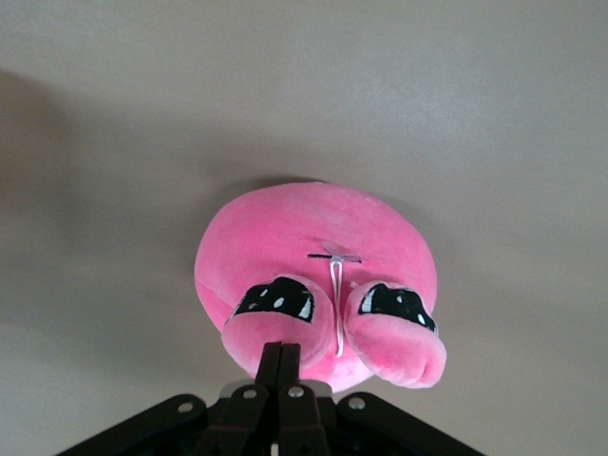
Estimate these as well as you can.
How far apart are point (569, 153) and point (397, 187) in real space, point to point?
about 6.0 inches

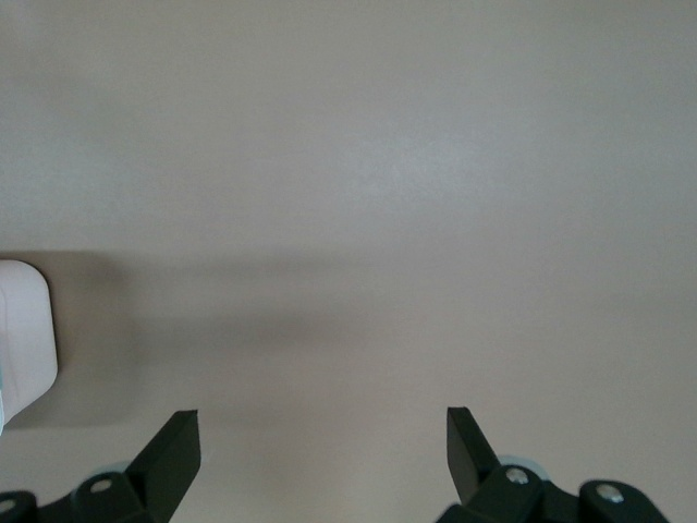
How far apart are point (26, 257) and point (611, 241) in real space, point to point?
about 31.6 inches

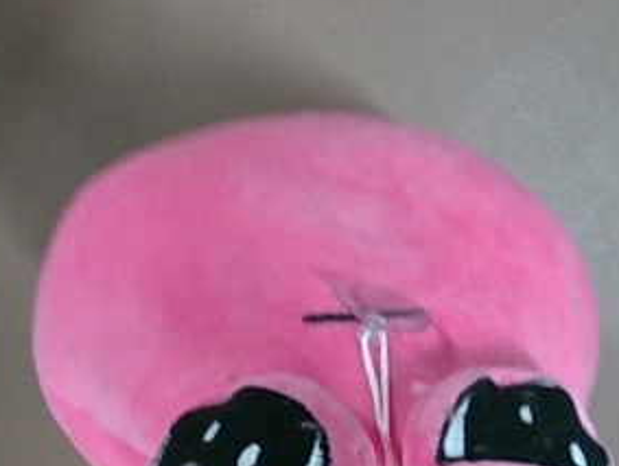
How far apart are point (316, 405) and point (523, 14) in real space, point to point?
about 11.0 inches

